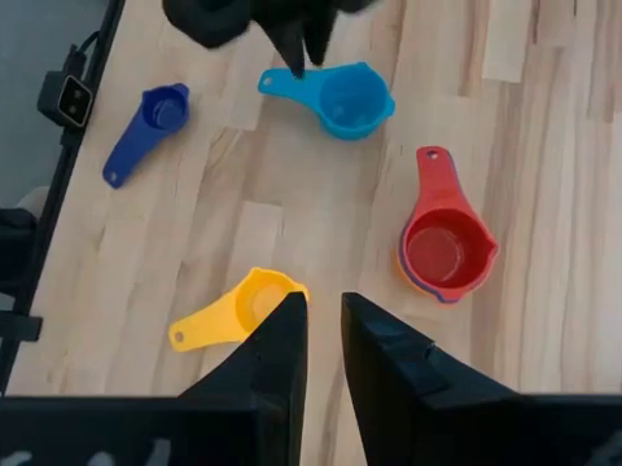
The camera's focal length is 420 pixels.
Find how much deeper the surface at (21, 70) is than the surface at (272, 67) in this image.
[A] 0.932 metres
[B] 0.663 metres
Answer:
A
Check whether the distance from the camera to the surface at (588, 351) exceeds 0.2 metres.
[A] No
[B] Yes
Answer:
B
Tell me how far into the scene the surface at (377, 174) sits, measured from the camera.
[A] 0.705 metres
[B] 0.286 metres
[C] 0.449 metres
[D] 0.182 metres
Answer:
C
